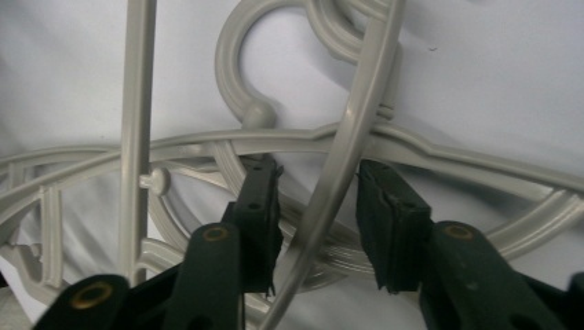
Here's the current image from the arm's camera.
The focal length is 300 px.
Looking through the camera, the point at (128, 194) is about 4.2 inches away.
Measured from the camera, the point at (313, 109) is 5.0 inches away.
The distance separating the point at (338, 171) and the point at (194, 87) is roughly 3.7 inches.
From the viewpoint of this photo, the point at (194, 87) is 5.9 inches away.
The direct distance between the point at (347, 79) and the point at (128, 94) works out to 3.3 inches.
The point at (347, 79) has a depth from the camera of 4.8 inches.
